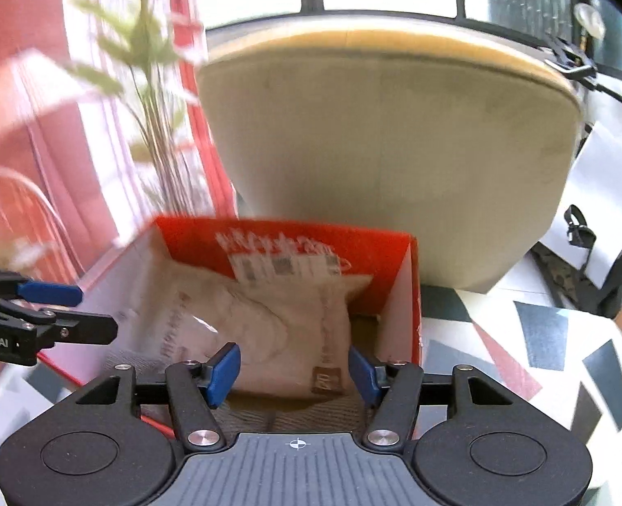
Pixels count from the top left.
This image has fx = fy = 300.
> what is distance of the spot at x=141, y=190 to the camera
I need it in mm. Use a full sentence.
Seen from the camera, the spot at x=141, y=190 lies at a depth of 592 mm.
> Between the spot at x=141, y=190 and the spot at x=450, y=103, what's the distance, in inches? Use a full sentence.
As the crow flies, the spot at x=141, y=190 to the spot at x=450, y=103 is 24.4 in.
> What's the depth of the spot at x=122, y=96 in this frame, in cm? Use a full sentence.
The spot at x=122, y=96 sits 47.2 cm from the camera.
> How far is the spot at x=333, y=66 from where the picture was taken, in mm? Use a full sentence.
The spot at x=333, y=66 has a depth from the camera of 214 mm.
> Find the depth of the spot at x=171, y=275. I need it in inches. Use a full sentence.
The distance from the camera to the spot at x=171, y=275 is 14.1 in.
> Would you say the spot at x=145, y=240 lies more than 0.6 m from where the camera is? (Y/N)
N
